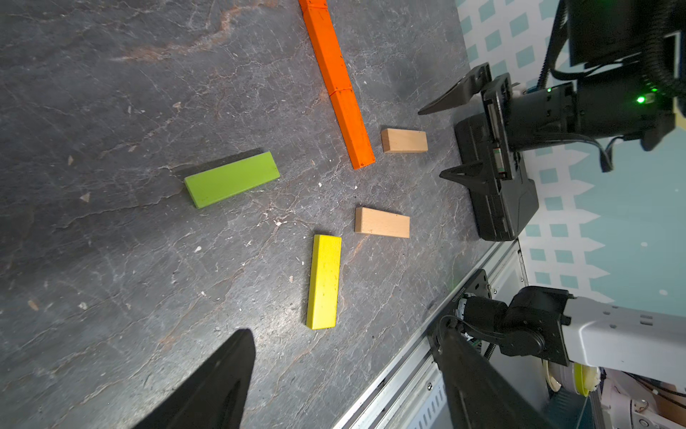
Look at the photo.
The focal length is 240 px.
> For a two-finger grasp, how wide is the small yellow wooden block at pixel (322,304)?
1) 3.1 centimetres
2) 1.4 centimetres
1
